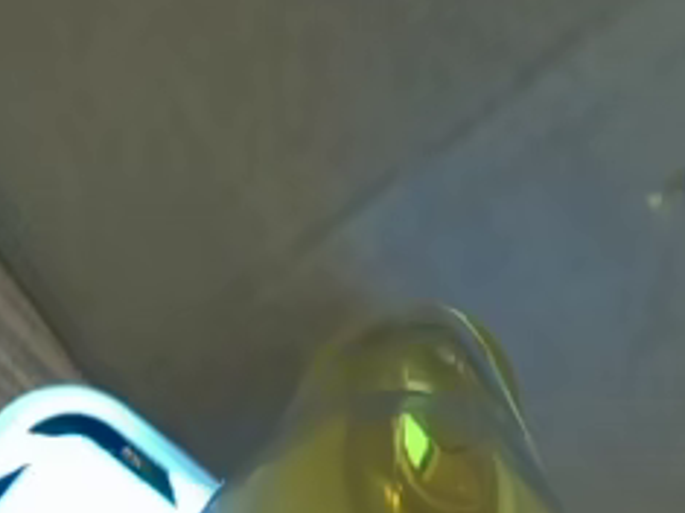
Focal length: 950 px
### What's the depth to point 292,190?
A. 29.7 centimetres
B. 80.2 centimetres
C. 18.0 centimetres
D. 48.8 centimetres
A

### What's the depth to point 59,33?
A. 67.4 centimetres
B. 32.9 centimetres
C. 137.7 centimetres
B

### What's the depth to point 488,36?
A. 5.4 centimetres
B. 24.8 centimetres
C. 11.6 centimetres
B

### What's the depth to point 260,80?
A. 48.9 centimetres
B. 29.1 centimetres
C. 17.3 centimetres
D. 82.2 centimetres
B

### What's the depth to point 569,205?
A. 24.9 centimetres
B. 14.5 centimetres
A

### What's the depth to point 94,13?
A. 31.9 centimetres
B. 71.0 centimetres
C. 105.9 centimetres
D. 47.6 centimetres
A

### I want to know how far point 415,307 is from the camera.
A. 44.3 centimetres
B. 28.5 centimetres
B

### Could you work out the distance between point 569,205 and point 415,307?
A. 23.0 centimetres
B. 6.0 centimetres
C. 11.7 centimetres
B

